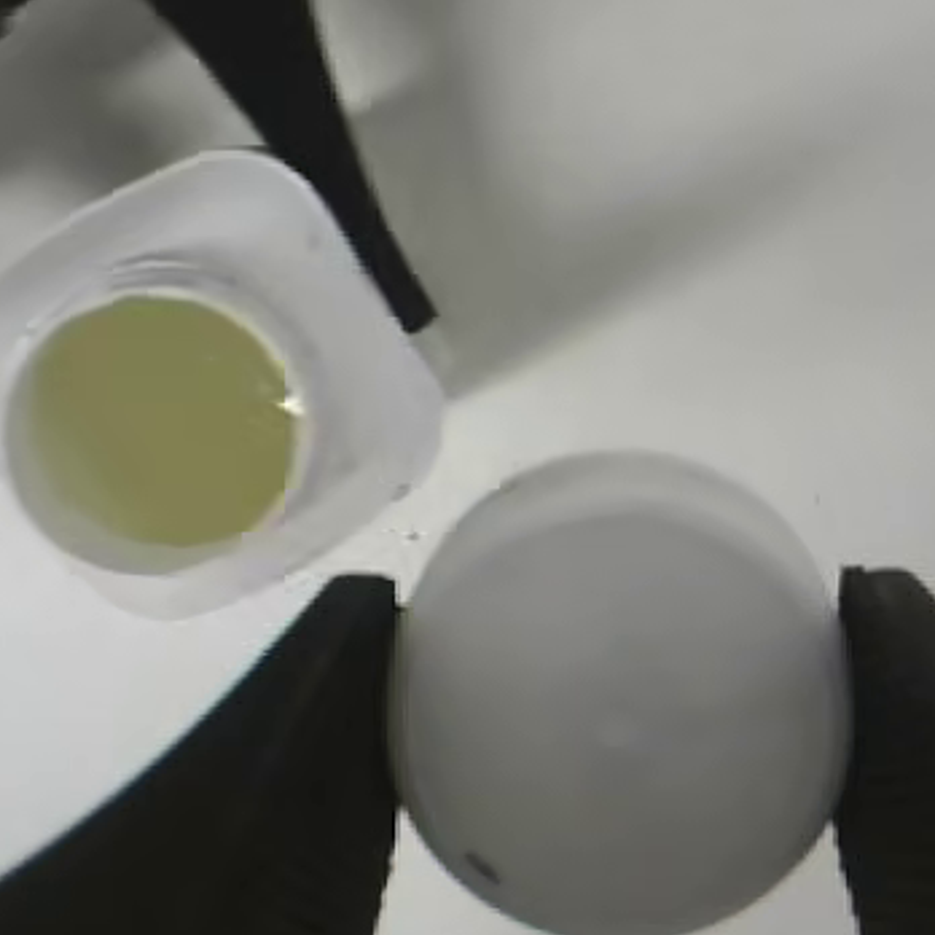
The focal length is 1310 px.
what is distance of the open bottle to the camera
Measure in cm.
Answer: 16.0
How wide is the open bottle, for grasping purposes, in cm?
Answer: 5.5
